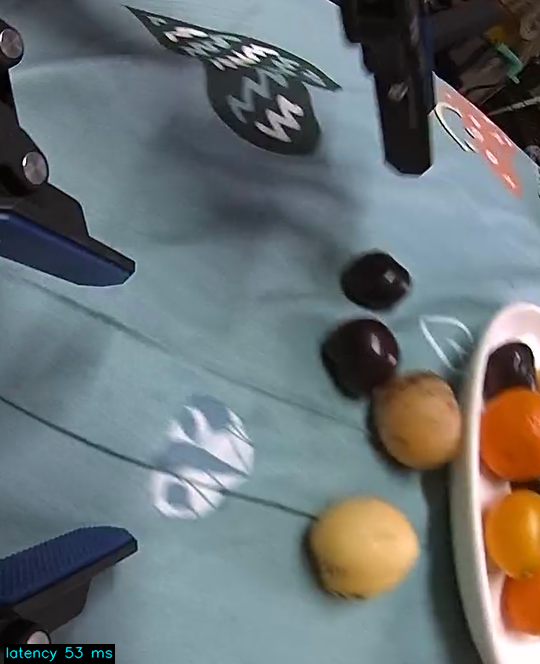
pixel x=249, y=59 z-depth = 0.276 m
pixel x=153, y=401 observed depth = 0.152 m
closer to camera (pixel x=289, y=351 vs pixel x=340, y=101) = Pixel x=289, y=351
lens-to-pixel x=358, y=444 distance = 0.186 m
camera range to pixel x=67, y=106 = 0.185 m
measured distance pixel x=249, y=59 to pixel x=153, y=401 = 0.247 m
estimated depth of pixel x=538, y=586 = 0.172 m
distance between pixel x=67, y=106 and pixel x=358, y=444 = 0.204 m
